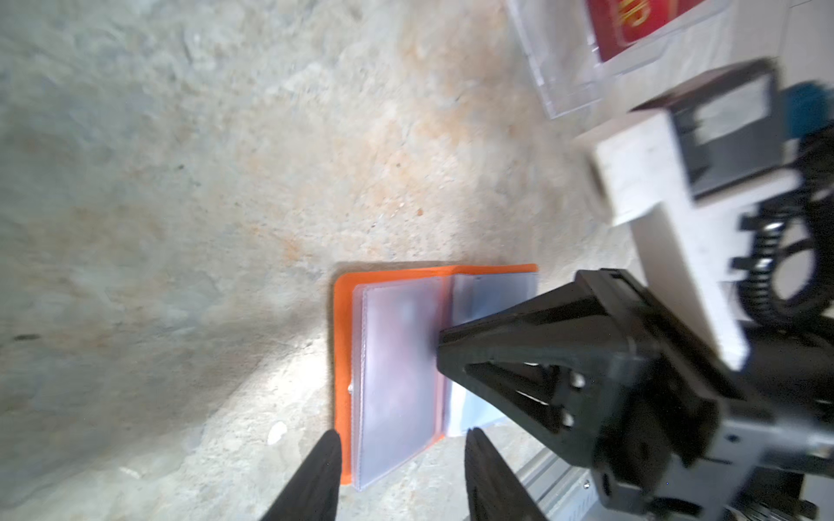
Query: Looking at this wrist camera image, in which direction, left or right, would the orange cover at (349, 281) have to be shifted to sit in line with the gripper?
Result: Right
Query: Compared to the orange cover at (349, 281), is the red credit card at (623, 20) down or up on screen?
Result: Up
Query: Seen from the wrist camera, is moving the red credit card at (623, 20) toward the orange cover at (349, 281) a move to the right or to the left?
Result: Left
